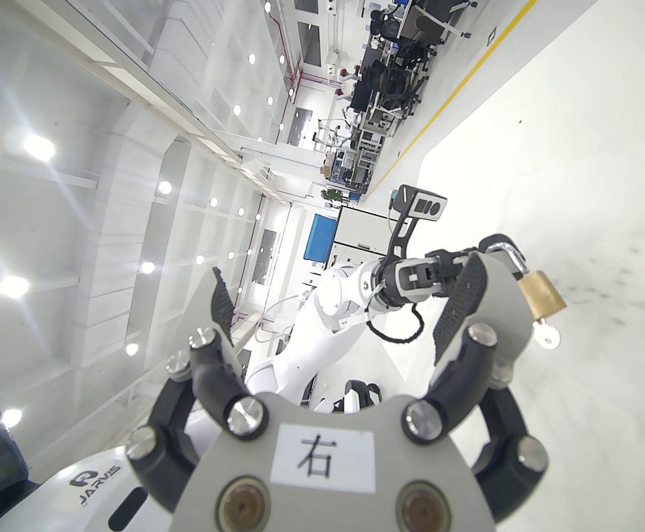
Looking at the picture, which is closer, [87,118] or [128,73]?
[128,73]

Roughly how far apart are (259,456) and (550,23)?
2.41m

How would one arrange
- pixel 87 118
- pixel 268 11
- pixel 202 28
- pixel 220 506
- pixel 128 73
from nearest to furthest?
1. pixel 220 506
2. pixel 128 73
3. pixel 87 118
4. pixel 202 28
5. pixel 268 11

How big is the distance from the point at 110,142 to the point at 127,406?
5.18 meters

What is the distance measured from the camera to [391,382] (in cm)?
217.0

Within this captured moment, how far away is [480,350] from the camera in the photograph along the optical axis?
3.00 inches

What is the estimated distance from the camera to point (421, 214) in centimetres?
32.4

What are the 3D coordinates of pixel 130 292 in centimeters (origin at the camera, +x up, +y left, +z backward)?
(-77.9, 385.0, -437.2)

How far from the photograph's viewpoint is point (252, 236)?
773.1cm

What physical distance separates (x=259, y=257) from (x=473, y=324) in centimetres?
802.5

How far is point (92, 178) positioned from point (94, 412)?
409.1cm

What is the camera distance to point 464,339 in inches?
3.19

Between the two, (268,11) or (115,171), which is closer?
(115,171)

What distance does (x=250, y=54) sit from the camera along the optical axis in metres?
5.70

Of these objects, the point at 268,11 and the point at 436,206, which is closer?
the point at 436,206

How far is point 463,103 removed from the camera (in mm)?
2552

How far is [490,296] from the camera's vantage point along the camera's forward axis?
0.09m

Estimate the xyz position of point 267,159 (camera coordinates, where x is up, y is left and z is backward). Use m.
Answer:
(2.317, 1.559, -5.972)

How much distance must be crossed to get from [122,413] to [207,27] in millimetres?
7624

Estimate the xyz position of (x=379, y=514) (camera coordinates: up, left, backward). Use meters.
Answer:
(-0.061, -0.011, -0.051)

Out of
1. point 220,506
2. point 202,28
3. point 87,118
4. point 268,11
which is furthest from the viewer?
point 268,11

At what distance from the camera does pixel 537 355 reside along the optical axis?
27.3 centimetres

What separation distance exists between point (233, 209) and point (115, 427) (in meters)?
5.57
